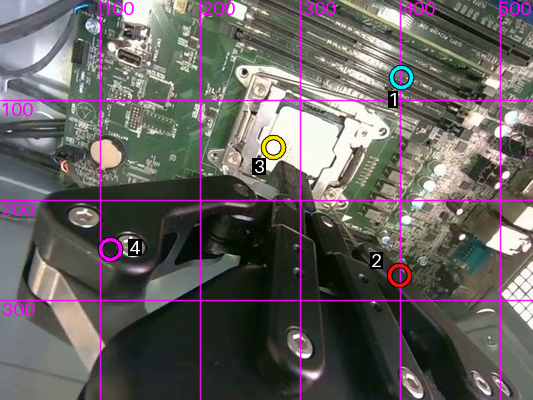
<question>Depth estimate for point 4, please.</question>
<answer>66 mm</answer>
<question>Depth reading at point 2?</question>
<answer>110 mm</answer>
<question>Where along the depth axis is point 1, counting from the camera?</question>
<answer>196 mm</answer>
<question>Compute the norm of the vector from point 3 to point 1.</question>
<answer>88 mm</answer>
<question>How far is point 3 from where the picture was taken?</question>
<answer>209 mm</answer>
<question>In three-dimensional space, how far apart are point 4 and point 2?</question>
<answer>89 mm</answer>
